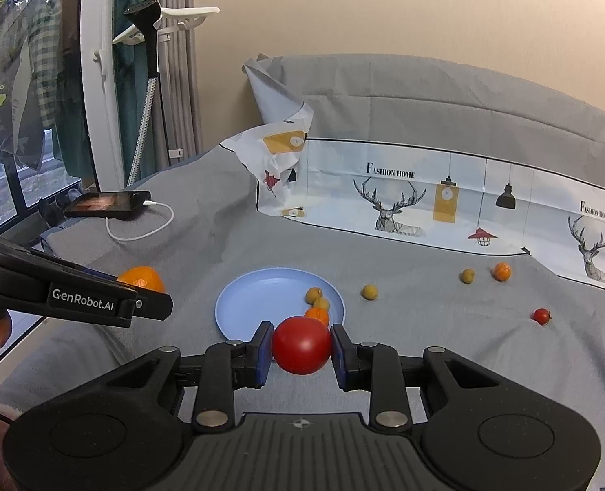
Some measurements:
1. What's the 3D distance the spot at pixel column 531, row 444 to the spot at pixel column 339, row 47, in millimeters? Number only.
1009
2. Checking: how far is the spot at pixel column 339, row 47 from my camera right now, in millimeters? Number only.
802
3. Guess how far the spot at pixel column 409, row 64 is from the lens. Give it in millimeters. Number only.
640
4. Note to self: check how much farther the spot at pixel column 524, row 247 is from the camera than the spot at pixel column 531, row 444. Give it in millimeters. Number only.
578
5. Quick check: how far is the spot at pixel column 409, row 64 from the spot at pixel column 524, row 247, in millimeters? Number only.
541
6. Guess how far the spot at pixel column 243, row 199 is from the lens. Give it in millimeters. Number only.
649
